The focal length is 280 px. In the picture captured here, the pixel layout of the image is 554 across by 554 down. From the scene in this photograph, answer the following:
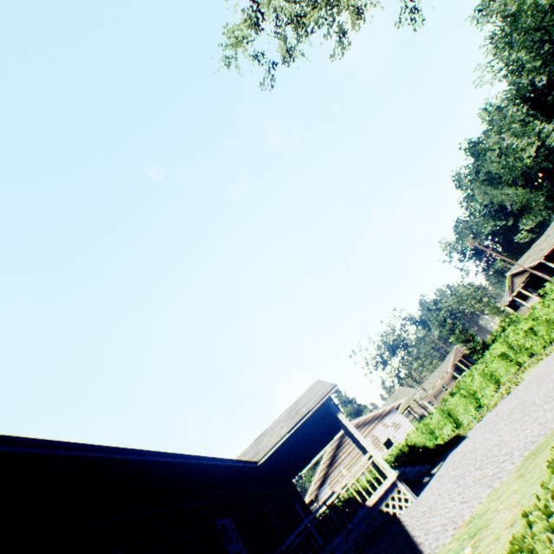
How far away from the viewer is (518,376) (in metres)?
15.3

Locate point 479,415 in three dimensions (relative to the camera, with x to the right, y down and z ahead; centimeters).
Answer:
(1101, 757, 1509)

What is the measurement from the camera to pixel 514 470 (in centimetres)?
495

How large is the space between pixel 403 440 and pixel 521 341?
1157 centimetres

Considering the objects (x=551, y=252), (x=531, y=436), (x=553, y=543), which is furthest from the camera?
(x=551, y=252)

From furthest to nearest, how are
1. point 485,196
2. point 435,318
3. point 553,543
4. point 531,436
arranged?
point 485,196 → point 435,318 → point 531,436 → point 553,543

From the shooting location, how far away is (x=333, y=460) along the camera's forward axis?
2386cm

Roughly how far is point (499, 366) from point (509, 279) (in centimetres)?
3032

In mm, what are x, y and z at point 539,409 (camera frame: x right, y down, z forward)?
(6850, 3465, 7223)

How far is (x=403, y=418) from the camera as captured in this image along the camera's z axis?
24.3 m

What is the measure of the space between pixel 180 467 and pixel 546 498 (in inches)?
257

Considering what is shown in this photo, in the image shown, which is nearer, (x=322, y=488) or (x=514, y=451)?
(x=514, y=451)

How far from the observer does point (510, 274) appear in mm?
43812

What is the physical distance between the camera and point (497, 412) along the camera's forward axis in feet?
38.7

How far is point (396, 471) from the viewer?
32.9 ft

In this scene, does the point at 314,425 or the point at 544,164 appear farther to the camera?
the point at 544,164

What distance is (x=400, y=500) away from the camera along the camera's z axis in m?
11.5

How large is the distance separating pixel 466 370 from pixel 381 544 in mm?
68723

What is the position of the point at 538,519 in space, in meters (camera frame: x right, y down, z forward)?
(2.63, 2.44, 2.79)

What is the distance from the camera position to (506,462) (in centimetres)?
576

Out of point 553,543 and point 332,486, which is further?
point 332,486

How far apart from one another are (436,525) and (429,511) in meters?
1.60

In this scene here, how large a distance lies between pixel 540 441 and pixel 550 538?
359cm
